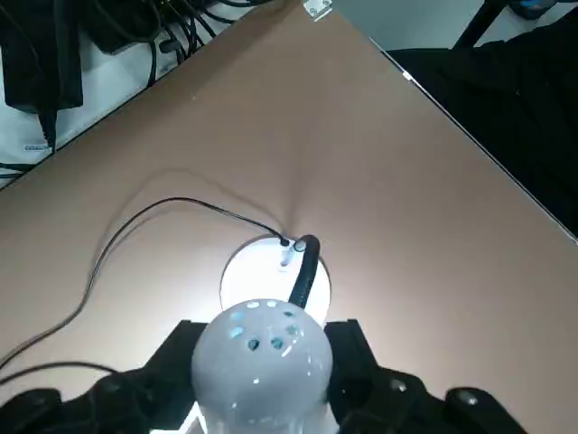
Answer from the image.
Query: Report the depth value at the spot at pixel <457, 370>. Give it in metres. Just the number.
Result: 0.471
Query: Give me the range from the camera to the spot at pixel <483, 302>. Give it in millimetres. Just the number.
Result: 501
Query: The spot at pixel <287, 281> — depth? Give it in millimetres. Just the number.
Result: 456
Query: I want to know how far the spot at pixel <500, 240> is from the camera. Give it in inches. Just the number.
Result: 20.8
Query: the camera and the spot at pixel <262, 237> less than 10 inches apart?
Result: No.
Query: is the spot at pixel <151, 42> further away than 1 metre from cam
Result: No.
